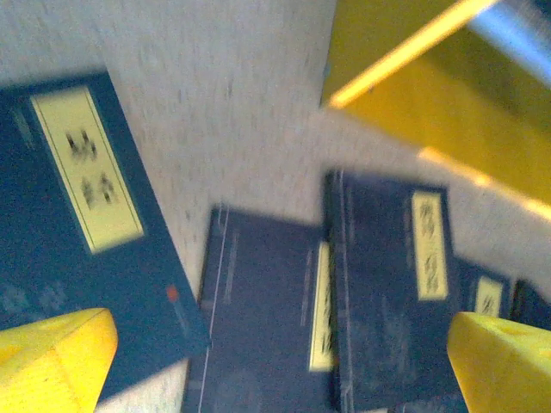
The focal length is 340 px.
Hand placement for shoving the navy book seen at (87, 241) away from the gripper: right or left side of it, from the camera's view? right
If the gripper shifted slightly right, as seen from its camera, would its distance to the navy book become larger or smaller? larger
